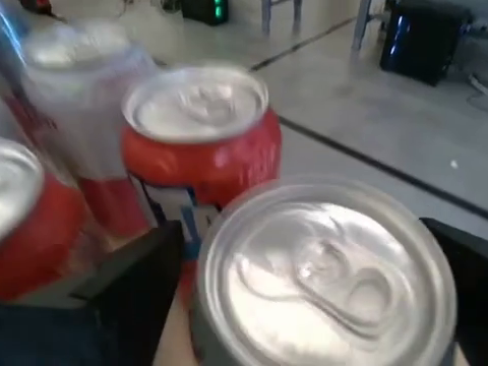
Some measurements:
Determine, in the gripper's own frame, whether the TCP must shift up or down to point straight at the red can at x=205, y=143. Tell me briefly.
It's up.
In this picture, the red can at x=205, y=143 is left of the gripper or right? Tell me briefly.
The red can at x=205, y=143 lies to the gripper's left.
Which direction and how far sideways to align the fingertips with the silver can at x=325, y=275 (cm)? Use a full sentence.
With respect to the gripper tips, the lateral displacement of the silver can at x=325, y=275 is 0.4 cm to the right.
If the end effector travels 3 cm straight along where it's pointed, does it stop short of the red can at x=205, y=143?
no
